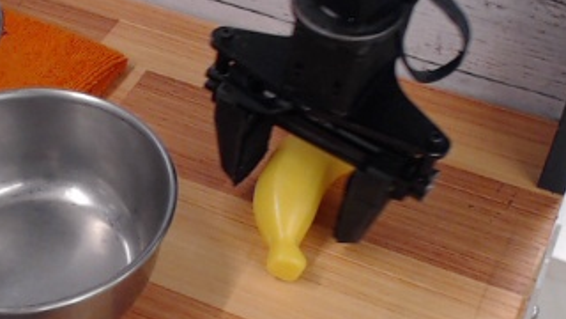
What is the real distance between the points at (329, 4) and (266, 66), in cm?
5.3
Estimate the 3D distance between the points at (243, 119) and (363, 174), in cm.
5.4
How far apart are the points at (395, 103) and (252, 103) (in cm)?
5.7
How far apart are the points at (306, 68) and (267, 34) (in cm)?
3.9
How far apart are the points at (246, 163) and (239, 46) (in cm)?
6.1
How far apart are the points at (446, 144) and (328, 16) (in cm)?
7.0
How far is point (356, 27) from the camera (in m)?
0.37
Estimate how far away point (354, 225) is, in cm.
43.7
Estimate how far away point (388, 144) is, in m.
0.41
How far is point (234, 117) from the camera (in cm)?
43.6
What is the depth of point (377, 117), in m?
0.41
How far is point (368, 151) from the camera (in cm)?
41.9
